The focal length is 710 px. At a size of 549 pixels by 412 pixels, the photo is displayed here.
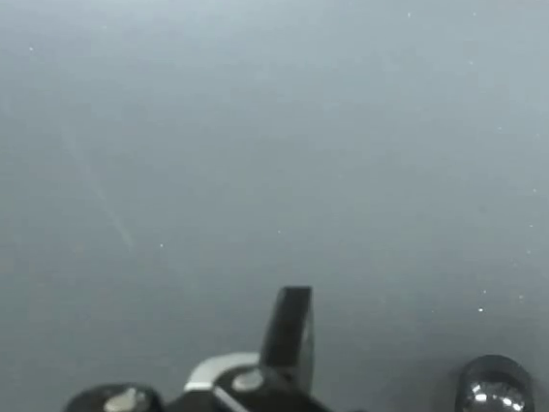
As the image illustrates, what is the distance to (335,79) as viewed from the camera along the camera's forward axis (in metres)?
0.494

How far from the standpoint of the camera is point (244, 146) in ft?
1.694

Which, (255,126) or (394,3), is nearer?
(394,3)

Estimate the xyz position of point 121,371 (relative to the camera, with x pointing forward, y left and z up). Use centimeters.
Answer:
(56.0, 11.5, -12.7)

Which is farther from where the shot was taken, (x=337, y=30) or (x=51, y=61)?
(x=51, y=61)

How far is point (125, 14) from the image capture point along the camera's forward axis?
0.535 metres

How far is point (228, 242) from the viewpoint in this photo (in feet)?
1.724

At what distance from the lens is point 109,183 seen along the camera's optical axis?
54.9 centimetres

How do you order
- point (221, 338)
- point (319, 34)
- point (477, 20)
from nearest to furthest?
point (477, 20)
point (319, 34)
point (221, 338)

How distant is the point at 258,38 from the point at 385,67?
92 mm

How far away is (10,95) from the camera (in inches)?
22.30

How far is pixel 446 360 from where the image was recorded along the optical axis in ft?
1.590

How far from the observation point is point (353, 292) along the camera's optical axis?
0.501m

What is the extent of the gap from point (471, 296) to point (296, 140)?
164 millimetres

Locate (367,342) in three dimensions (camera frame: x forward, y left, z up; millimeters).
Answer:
(500, -67, -98)

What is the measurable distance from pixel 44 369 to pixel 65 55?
24.0cm

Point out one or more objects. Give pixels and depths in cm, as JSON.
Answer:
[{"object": "black lid", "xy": [494, 402], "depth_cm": 43.5}, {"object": "dark table", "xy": [42, 128], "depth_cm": 56.1}]

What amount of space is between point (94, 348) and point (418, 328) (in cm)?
25.0
